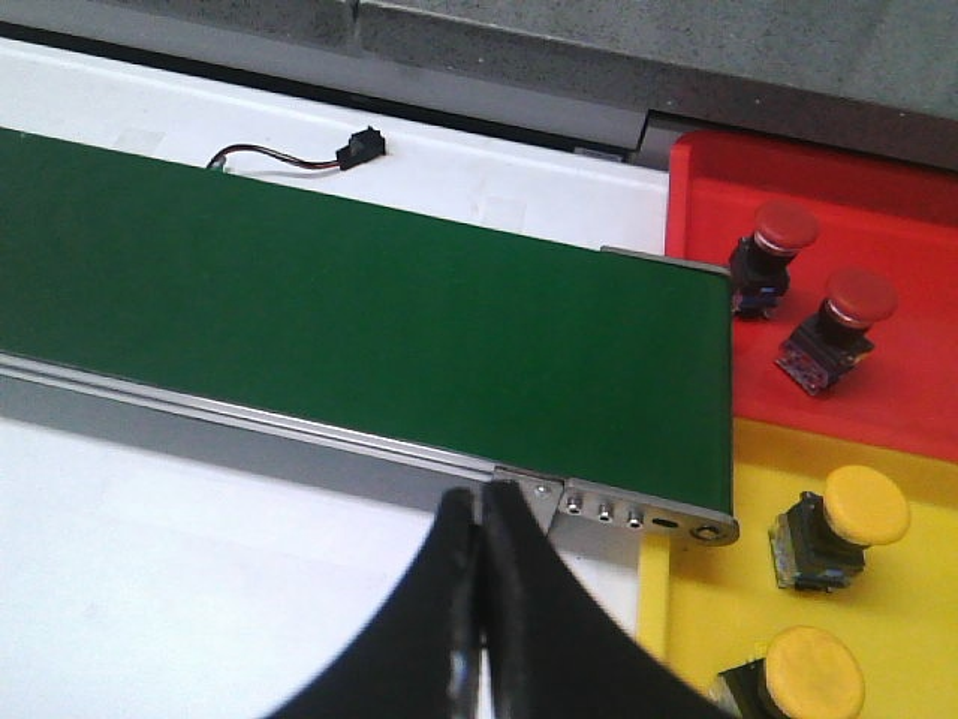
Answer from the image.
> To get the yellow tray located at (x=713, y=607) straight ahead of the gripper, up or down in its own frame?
down
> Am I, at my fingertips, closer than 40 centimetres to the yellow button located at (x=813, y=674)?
yes
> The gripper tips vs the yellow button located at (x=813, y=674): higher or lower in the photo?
higher
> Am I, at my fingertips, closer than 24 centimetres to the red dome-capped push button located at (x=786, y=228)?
no
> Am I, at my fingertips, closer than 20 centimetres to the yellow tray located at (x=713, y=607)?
no
